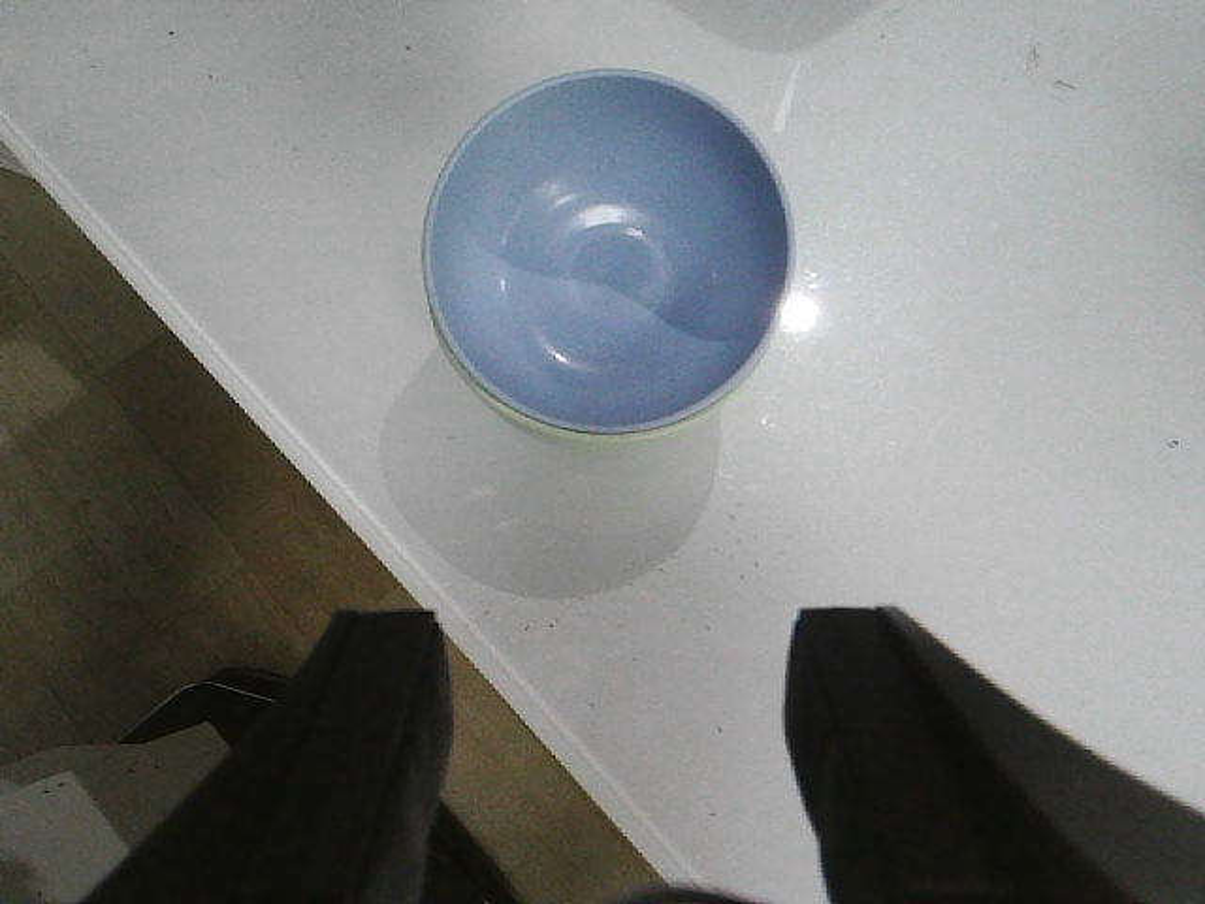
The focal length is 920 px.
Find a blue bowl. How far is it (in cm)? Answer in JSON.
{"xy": [609, 245], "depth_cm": 39.0}
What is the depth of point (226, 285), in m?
0.411
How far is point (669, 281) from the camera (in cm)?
38.6
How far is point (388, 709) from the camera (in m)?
0.093
